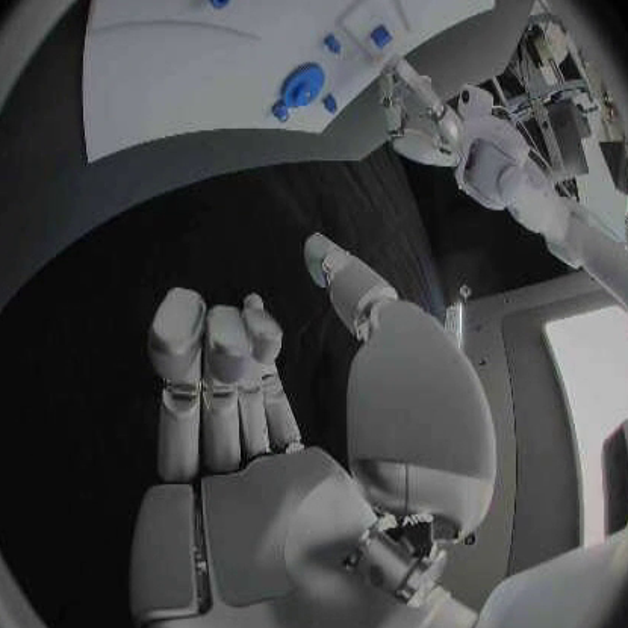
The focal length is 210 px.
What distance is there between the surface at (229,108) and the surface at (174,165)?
95 mm
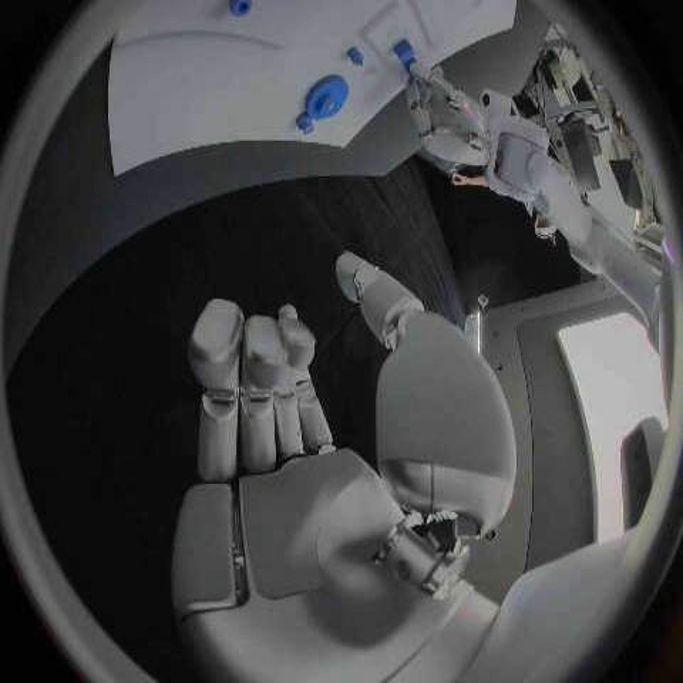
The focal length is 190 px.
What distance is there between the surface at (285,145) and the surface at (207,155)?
131 mm
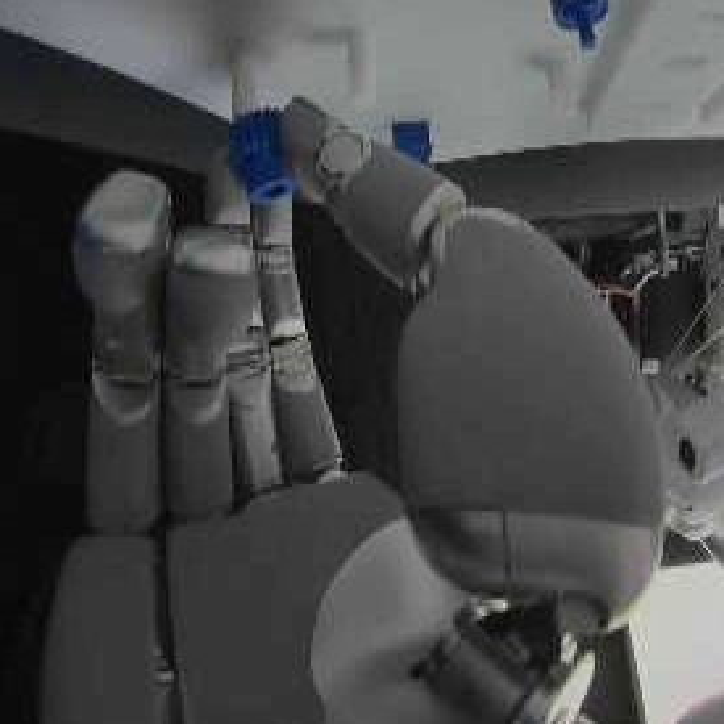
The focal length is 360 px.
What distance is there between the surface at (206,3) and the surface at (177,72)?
38 mm
